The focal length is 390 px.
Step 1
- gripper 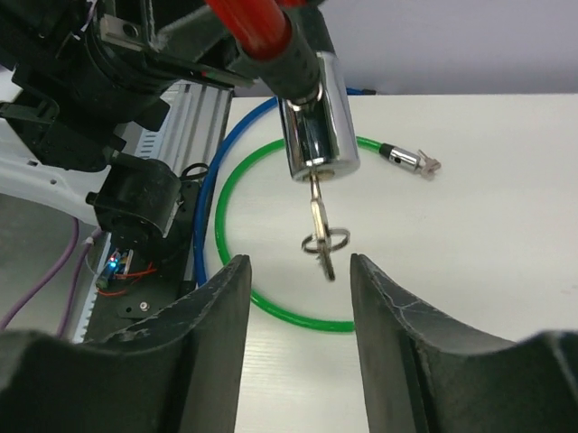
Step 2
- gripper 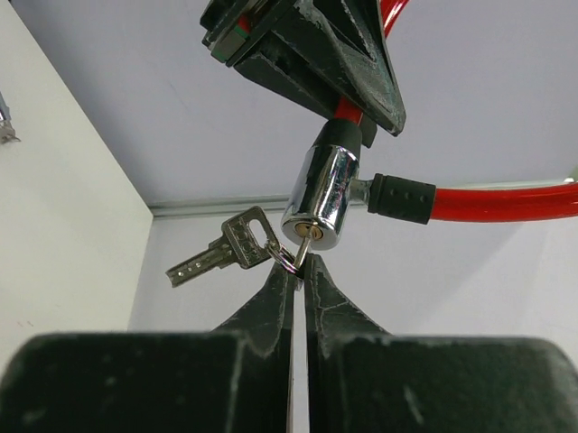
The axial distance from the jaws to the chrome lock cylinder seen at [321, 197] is 2.2 centimeters.
